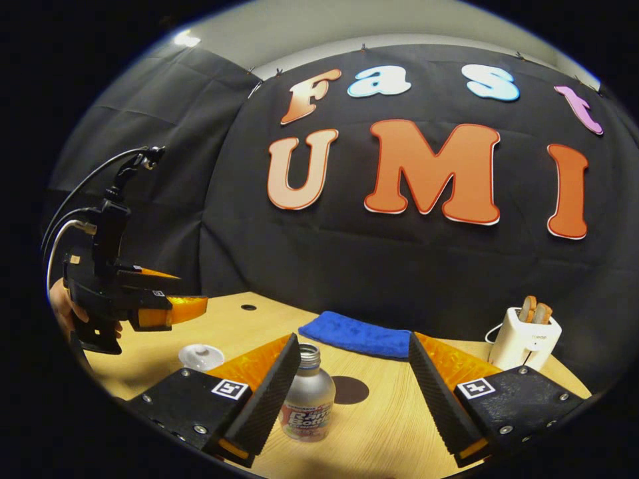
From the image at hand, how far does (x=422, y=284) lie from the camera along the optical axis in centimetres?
41.9

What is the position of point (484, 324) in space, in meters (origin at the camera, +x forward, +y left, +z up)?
(0.325, -0.408, -0.240)

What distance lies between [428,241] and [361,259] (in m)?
0.173

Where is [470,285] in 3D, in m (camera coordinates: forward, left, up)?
(0.354, -0.344, -0.116)

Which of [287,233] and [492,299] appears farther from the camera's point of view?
[287,233]

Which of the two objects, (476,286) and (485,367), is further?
(476,286)

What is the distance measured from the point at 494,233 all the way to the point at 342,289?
0.420m

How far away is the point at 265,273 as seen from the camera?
663mm

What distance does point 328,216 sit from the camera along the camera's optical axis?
52.8 cm

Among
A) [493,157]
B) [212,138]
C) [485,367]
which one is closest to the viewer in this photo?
[485,367]

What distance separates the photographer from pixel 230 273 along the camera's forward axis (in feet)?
2.369

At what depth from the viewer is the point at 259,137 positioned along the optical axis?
1.869 ft

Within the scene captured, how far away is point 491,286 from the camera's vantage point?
0.318 m

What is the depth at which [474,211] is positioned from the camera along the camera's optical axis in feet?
1.074

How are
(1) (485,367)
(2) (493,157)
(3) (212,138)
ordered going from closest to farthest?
1. (1) (485,367)
2. (2) (493,157)
3. (3) (212,138)

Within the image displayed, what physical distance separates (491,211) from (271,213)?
600mm

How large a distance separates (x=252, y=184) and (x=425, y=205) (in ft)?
1.703

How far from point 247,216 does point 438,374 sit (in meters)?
0.678

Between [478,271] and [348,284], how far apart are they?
1.095 ft

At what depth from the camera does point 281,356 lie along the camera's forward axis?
3.96 inches

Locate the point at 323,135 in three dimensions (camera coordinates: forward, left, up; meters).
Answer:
(0.500, 0.004, 0.339)

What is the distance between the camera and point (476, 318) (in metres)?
0.341

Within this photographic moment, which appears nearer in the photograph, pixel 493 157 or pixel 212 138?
pixel 493 157
